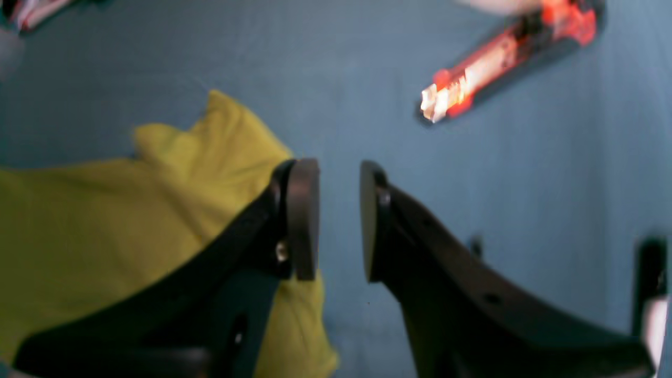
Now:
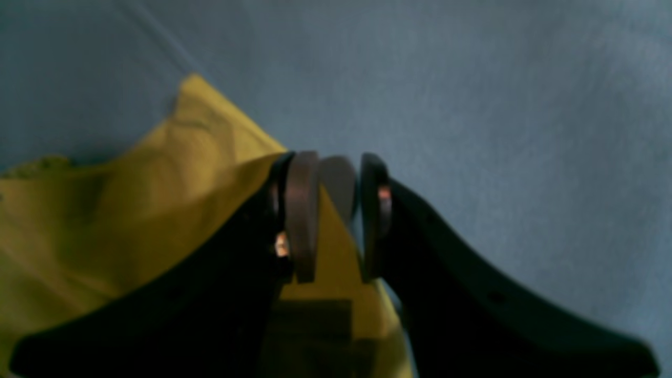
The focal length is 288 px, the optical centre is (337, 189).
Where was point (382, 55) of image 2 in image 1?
[293, 75]
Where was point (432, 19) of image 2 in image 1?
[312, 60]
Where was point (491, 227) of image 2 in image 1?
[345, 130]
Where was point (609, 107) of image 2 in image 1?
[384, 76]
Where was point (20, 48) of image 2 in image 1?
[138, 100]
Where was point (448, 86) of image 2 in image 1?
[320, 81]
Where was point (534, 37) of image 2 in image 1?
[351, 58]
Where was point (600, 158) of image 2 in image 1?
[385, 95]
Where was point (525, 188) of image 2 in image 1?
[357, 112]
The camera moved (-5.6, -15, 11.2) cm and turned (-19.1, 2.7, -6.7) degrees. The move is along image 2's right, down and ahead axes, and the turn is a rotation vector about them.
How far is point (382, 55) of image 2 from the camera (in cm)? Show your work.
In image 1: (293, 75)
Lens distortion: small
Corrected for the turn = (293, 75) rotated by (19.1, -2.7, 6.7) degrees = (291, -67)
Disparity in y = -67 - 55 = -122 px
Pixels from centre = -67 - 189 = -256 px
Depth = (focal length * move down - pixels from centre * move ahead) / disparity = (288 * (-15) - (-256) * 11.2) / (-122) = (-4320 - (-2867.2)) / (-122) = -1452.8 / (-122) = 11.9 cm
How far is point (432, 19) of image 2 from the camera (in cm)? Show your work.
In image 1: (312, 60)
Lens distortion: small
Corrected for the turn = (312, 60) rotated by (19.1, -2.7, 6.7) degrees = (316, -86)
Disparity in x = 316 - 432 = -116 px
Pixels from centre = 316 - 337 = -21 px
Depth = (focal length * move right - pixels from centre * move ahead) / disparity = (288 * (-5.6) - (-21) * 11.2) / (-116) = (-1612.8 - (-235.2)) / (-116) = -1377.6 / (-116) = 11.9 cm
